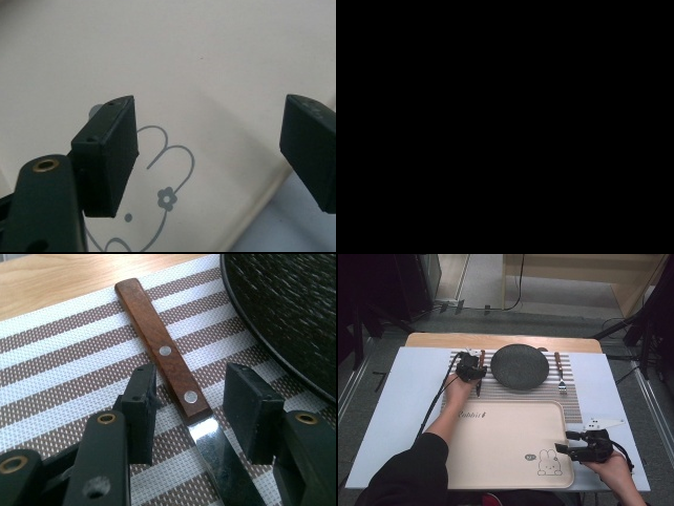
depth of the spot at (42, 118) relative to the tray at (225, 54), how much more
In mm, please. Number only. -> 36
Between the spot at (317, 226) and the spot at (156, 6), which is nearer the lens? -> spot at (317, 226)
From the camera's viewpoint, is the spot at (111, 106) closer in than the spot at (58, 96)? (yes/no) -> yes
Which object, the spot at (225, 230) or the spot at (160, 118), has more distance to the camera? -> spot at (160, 118)
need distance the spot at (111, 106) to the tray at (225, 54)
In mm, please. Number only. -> 96
